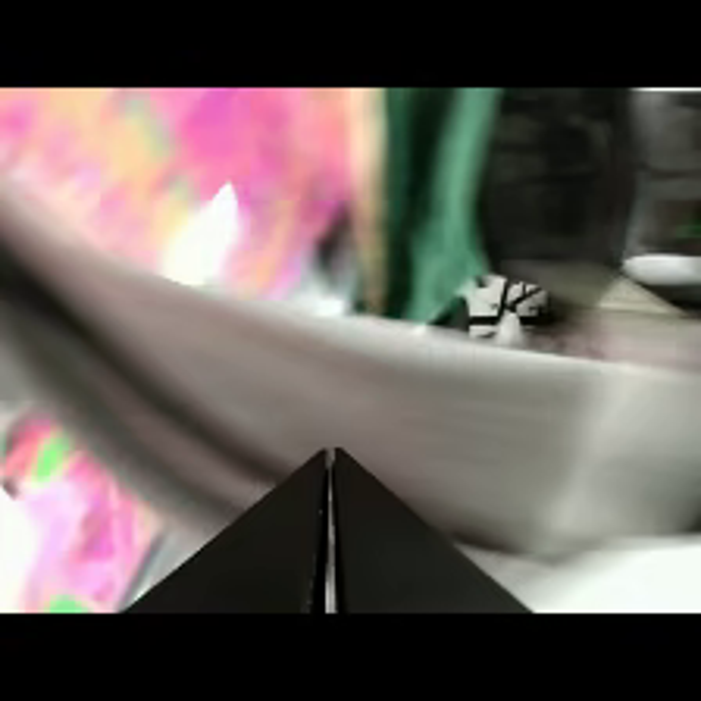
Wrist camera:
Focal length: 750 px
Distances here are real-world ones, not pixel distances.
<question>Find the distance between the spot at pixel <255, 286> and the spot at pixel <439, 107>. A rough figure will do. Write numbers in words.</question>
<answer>Two hundred thirty-six millimetres.</answer>
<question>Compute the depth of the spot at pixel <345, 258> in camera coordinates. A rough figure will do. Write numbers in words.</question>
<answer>Seven hundred forty-four millimetres.</answer>
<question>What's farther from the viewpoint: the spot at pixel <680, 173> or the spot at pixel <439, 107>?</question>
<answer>The spot at pixel <680, 173>.</answer>
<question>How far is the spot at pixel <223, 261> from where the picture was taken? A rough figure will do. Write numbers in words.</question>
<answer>Five hundred thirty-six millimetres.</answer>
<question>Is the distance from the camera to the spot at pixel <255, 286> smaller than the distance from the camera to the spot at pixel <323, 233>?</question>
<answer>Yes.</answer>
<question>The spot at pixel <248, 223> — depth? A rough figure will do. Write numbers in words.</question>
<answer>Five hundred sixty-five millimetres.</answer>
